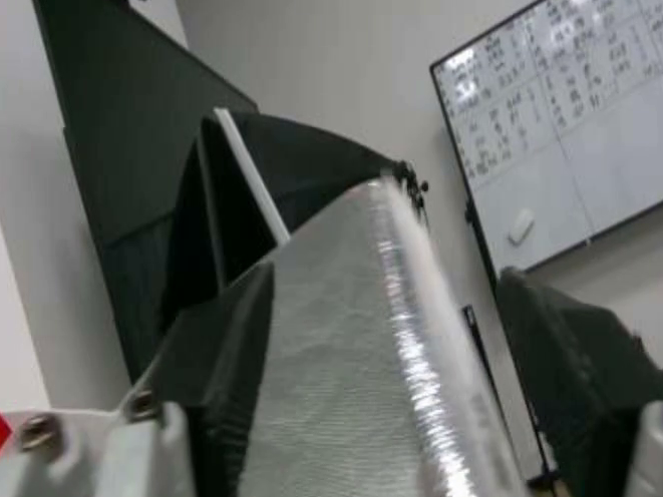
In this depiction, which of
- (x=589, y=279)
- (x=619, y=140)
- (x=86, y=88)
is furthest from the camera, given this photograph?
(x=589, y=279)

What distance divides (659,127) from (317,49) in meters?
1.760

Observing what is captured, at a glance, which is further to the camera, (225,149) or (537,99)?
(537,99)

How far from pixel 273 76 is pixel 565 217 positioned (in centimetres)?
170.5

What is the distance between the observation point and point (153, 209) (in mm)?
923

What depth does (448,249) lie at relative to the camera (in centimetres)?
264.9

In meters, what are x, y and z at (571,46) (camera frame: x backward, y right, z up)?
(-2.263, 1.122, 0.703)

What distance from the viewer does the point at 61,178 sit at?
1.006 metres

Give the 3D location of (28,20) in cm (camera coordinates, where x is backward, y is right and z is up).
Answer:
(-105.3, -63.0, 35.6)

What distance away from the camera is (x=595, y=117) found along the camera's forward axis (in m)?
2.242

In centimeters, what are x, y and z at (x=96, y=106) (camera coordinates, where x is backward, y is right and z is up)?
(-83.1, -38.8, 17.5)

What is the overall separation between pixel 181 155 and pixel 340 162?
0.428m

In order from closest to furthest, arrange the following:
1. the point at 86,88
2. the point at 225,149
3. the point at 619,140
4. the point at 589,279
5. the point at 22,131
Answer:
1. the point at 86,88
2. the point at 22,131
3. the point at 225,149
4. the point at 619,140
5. the point at 589,279

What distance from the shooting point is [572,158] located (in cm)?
226.7

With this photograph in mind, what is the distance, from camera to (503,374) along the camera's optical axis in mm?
2571

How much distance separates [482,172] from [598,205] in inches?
21.22

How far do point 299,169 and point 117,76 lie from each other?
48.6 centimetres

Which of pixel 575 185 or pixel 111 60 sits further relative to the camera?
pixel 575 185

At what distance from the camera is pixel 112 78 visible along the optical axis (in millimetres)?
894

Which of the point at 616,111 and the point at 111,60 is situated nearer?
the point at 111,60

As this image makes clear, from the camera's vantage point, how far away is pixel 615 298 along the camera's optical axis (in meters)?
2.525

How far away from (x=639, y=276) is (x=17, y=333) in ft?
9.020

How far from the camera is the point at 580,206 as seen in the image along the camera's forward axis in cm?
226.1
